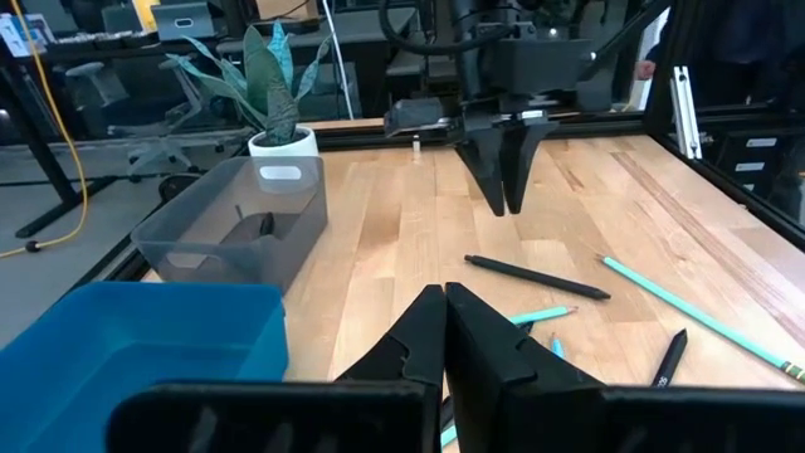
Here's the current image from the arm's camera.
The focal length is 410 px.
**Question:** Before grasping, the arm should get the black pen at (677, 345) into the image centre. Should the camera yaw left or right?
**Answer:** right

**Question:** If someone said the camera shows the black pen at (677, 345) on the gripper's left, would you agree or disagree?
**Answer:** disagree

